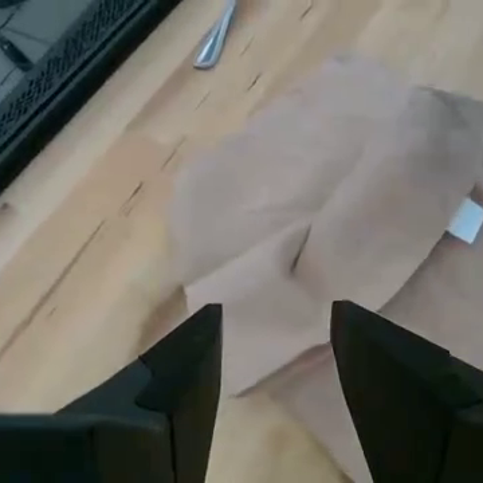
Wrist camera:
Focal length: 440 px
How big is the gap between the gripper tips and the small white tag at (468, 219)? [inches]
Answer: 8.3
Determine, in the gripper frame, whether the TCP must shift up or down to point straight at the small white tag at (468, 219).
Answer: down
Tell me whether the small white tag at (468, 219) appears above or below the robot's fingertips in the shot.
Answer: Above.
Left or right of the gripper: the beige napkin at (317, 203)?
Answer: right
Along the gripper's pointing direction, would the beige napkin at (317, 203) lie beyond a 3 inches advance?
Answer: Yep.
